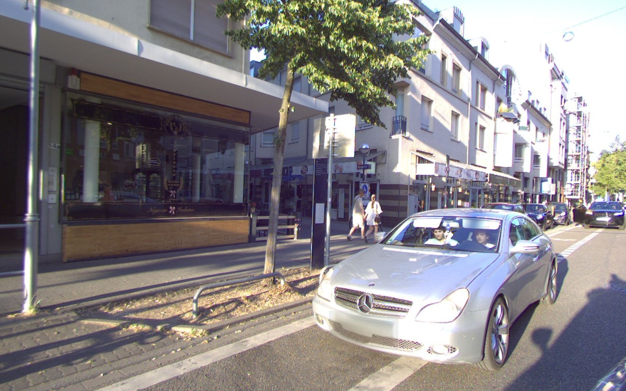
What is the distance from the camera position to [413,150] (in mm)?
17876

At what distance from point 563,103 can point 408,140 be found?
37971 mm

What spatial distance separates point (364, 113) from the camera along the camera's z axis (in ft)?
23.3

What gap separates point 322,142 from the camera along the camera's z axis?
7134mm

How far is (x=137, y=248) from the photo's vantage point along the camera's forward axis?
8.21 meters

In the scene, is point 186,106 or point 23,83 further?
point 186,106

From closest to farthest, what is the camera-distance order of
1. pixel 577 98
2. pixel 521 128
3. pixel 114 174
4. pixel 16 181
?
pixel 16 181 → pixel 114 174 → pixel 521 128 → pixel 577 98

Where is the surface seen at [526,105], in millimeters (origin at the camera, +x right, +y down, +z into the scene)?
(19855, -8087, 34790)

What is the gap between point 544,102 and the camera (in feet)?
139

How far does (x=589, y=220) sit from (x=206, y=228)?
76.8 feet

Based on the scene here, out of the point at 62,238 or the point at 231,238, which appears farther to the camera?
the point at 231,238

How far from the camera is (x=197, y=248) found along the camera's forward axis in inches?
361

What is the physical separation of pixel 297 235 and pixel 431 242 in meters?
6.84

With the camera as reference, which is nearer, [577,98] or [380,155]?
[380,155]

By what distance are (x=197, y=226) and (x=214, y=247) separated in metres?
0.66

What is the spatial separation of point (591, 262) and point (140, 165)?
57.2 ft

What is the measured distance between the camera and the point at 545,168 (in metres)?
39.2

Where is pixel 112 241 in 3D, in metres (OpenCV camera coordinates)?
(-4.22, 0.94, 7.81)

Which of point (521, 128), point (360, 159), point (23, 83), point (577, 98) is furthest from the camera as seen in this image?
point (577, 98)

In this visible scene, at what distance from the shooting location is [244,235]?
10.4 metres

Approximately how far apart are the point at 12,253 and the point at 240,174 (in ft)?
17.4

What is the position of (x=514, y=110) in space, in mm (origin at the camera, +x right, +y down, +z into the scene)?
(15365, -6278, 28447)

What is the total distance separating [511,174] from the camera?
2646 centimetres
